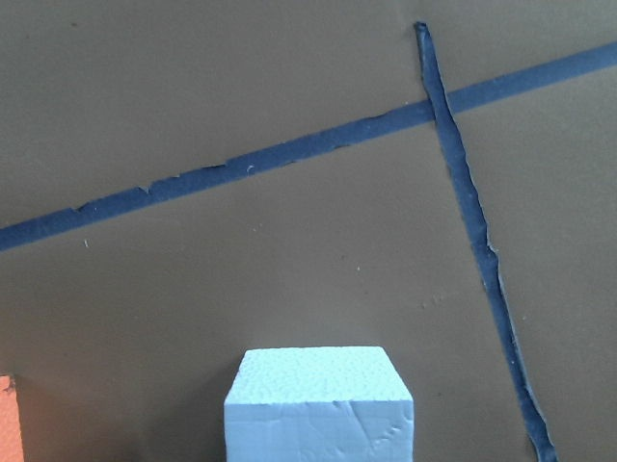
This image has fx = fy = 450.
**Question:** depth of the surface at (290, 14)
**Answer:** 19.5 centimeters

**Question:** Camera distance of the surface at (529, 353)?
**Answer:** 19.8 centimeters

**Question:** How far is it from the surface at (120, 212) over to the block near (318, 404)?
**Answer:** 12.0 centimeters

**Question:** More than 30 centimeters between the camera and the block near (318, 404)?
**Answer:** no

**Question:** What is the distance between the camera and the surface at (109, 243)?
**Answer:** 19.5 centimeters

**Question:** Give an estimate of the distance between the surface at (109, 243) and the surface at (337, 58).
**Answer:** 12.8 centimeters

